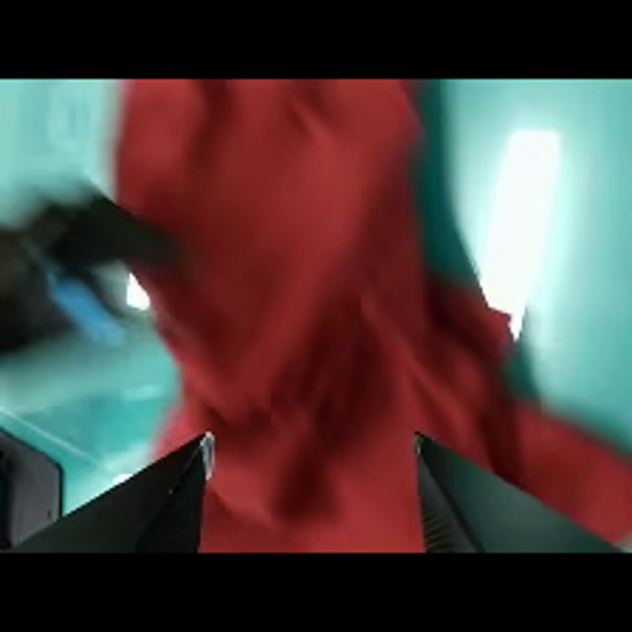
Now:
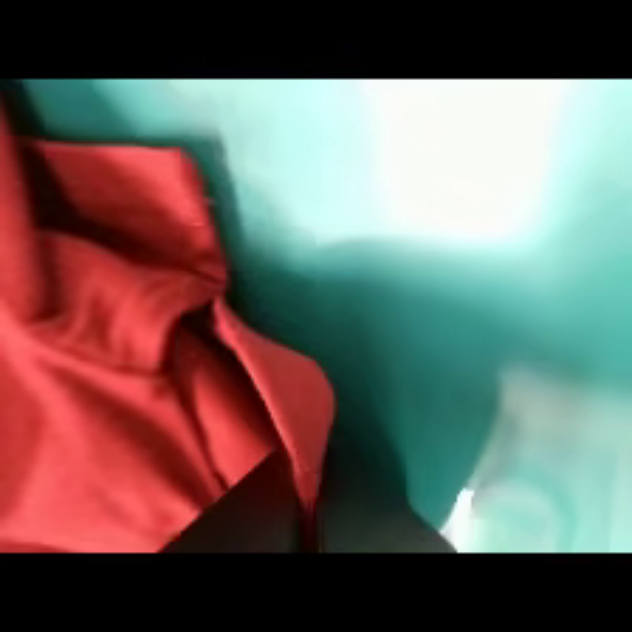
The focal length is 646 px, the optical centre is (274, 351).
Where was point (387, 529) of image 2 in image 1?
on the gripper
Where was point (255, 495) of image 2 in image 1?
on the gripper
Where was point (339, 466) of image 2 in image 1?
on the gripper
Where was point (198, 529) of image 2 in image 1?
on the gripper
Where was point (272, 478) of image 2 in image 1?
on the gripper
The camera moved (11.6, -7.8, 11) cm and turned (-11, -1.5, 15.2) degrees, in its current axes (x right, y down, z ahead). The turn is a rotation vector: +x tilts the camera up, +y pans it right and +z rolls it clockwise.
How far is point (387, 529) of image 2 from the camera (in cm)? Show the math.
Same point in image 1: it moves with the camera, so can't triangulate
Estimated depth ≈ 11.3 cm
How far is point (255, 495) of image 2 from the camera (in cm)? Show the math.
Same point in image 1: it moves with the camera, so can't triangulate
Estimated depth ≈ 12.7 cm
